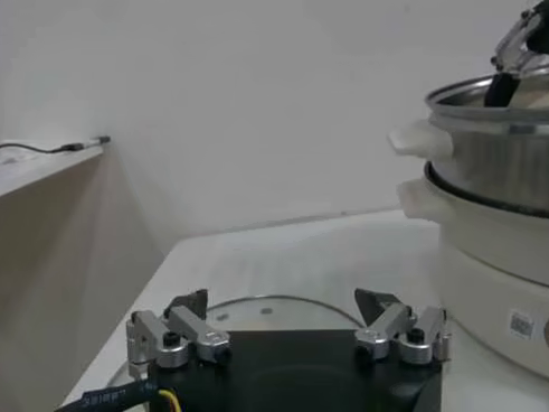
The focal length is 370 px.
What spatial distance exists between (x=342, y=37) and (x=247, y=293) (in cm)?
42.7

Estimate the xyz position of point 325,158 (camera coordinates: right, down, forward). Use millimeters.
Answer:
(91, -85, 663)

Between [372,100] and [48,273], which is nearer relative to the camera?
[372,100]

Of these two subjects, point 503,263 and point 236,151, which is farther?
point 236,151

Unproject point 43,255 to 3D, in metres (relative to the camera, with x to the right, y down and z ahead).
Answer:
(-0.512, 0.110, 0.789)

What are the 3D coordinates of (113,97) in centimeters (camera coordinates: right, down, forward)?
(-29.7, -19.9, 66.7)

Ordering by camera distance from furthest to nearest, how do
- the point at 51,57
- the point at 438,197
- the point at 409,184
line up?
the point at 51,57 → the point at 409,184 → the point at 438,197

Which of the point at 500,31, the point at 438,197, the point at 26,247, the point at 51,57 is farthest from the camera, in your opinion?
the point at 26,247

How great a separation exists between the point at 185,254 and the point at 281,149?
0.834ft

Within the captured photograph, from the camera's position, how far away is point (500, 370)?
1.023 feet

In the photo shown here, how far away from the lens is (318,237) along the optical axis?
2.029 ft

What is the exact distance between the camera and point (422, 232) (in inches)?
22.55

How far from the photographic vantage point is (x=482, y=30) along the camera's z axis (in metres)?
0.57

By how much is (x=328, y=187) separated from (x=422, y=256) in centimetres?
22.6

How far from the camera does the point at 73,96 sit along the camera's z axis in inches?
26.48

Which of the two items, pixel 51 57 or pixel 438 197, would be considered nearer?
pixel 438 197

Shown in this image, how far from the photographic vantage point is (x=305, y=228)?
662mm

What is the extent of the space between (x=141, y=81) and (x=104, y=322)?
0.55 meters

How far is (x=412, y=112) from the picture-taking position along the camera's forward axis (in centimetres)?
62.4

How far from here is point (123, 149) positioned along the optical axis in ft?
2.28

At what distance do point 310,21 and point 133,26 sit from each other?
301mm

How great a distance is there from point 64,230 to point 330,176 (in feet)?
1.86

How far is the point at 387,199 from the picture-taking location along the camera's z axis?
2.216 feet
